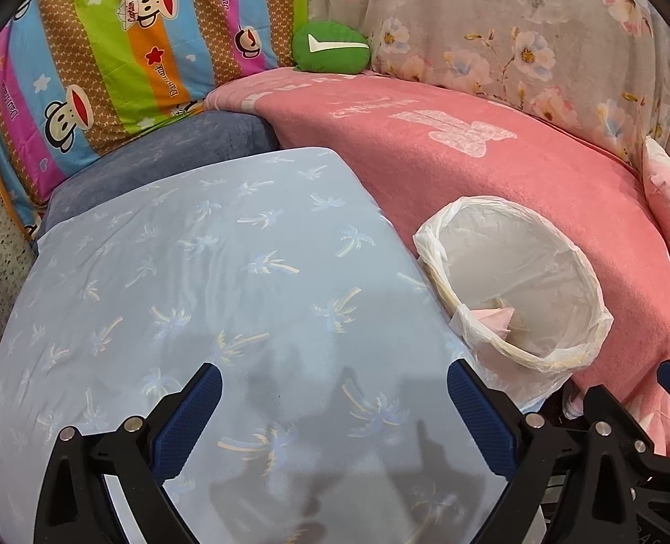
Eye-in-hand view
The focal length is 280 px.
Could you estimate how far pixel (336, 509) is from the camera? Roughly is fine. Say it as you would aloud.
Thirteen centimetres.
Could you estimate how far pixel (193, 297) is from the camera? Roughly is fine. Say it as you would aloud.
Twenty-five centimetres.
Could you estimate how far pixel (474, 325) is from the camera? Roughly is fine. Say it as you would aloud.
Twenty centimetres.
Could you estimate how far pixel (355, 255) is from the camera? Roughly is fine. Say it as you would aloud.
Twenty-nine centimetres.
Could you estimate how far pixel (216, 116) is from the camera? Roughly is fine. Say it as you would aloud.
Seventy-seven centimetres.
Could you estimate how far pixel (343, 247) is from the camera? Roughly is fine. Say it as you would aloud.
Twenty-nine centimetres.
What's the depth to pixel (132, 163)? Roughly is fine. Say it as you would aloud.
Fifty-seven centimetres.
